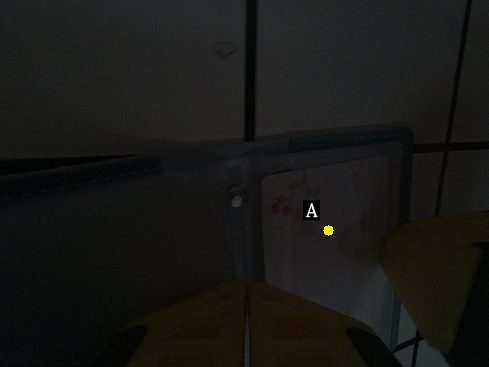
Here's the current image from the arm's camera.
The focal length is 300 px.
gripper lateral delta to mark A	Right 3 cm.
